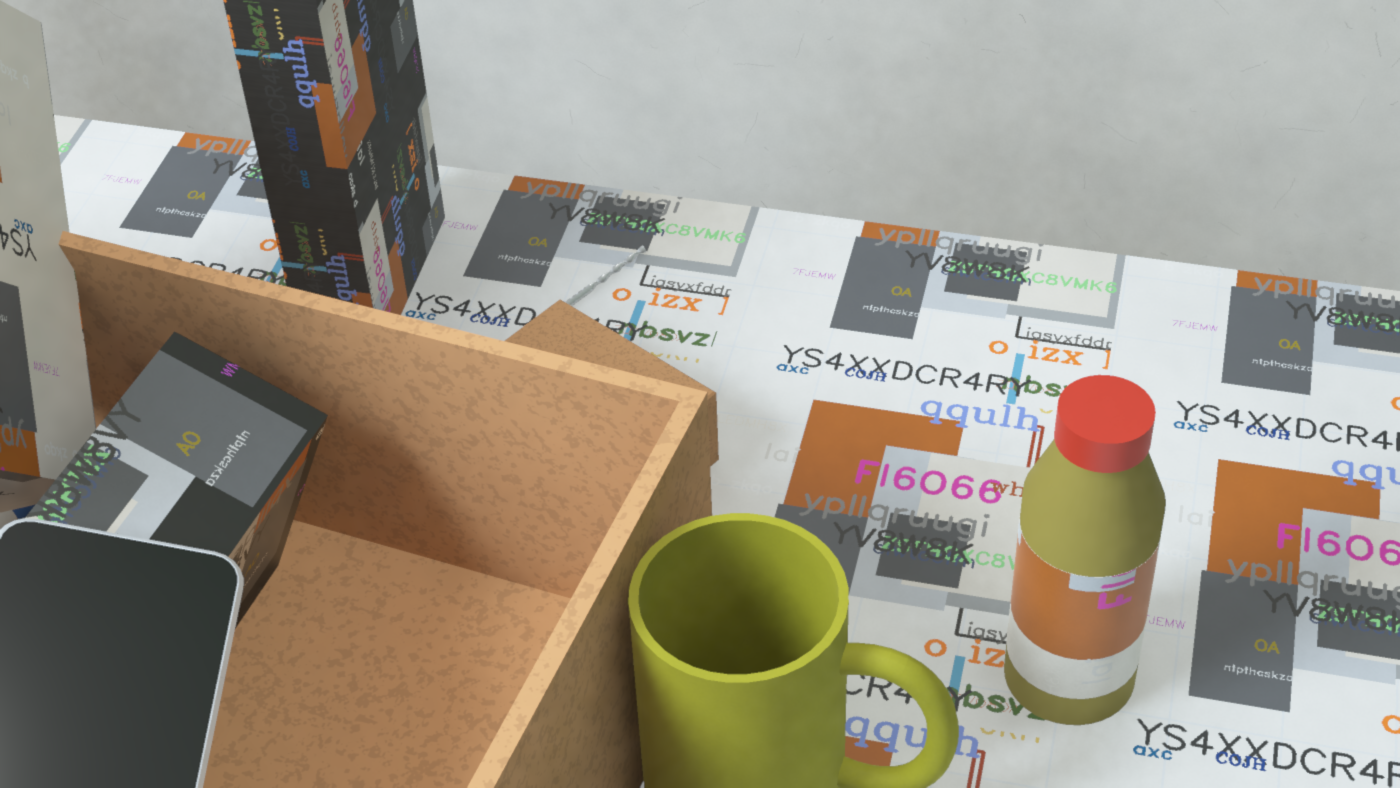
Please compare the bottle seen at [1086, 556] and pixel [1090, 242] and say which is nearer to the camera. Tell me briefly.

The bottle seen at [1086, 556], by the look of it.

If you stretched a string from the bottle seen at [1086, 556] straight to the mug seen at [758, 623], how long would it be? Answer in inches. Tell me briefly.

Roughly 4.3 inches in a straight line.

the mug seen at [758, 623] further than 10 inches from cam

yes

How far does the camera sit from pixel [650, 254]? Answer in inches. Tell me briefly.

Maybe 36.7 inches.

